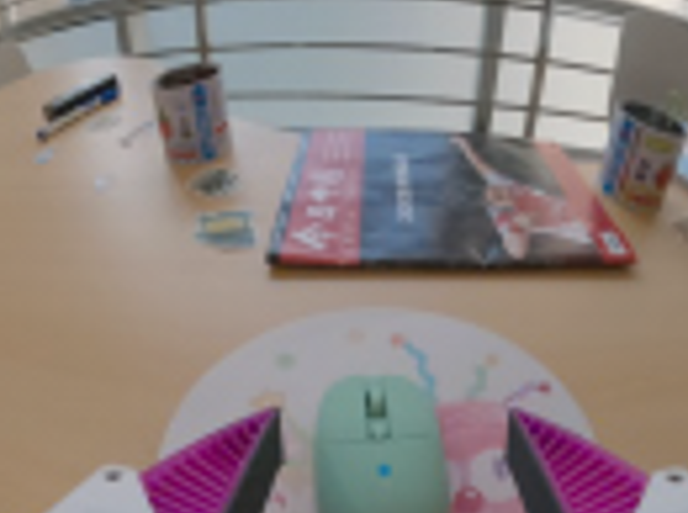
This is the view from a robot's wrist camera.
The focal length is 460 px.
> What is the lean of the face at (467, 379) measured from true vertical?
88°.
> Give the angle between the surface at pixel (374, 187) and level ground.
1°.
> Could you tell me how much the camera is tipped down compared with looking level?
41°.
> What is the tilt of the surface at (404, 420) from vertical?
79°.
